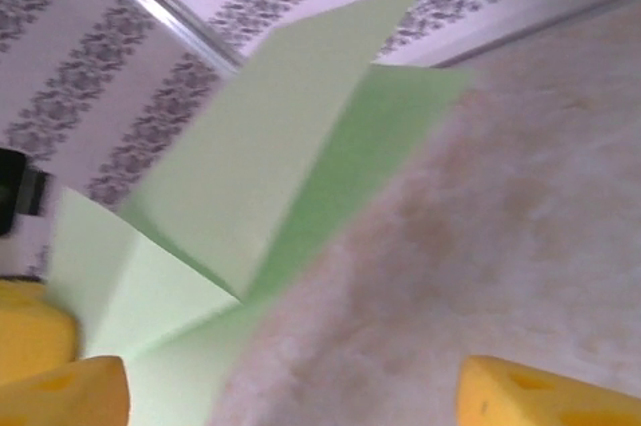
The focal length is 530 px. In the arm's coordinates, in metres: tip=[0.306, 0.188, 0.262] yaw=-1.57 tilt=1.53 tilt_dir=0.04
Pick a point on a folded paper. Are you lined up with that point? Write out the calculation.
Folded paper: at (250, 192)
Spot straight below the gripper: below the image
Error right in the image ~ -0.009 m
Error up in the image ~ 0.069 m
Image right, in the arm's axes = (cos(yaw), sin(yaw)) = (cos(-1.57), sin(-1.57)) = (0.001, -1.000)
Image up, in the arm's axes = (-sin(yaw), cos(yaw)) = (1.000, 0.001)
Move = error right * image right + error up * image up = -0.009 * (0.001, -1.000) + 0.069 * (1.000, 0.001) = (0.069, 0.009) m
Target = tip + move = (0.306, 0.188) + (0.069, 0.009) = (0.375, 0.197) m
Length of the move = sqrt(0.069**2 + 0.009**2) = 0.070 m
Lined up (within 0.02 m)? 0.070 >= 0.02, so no
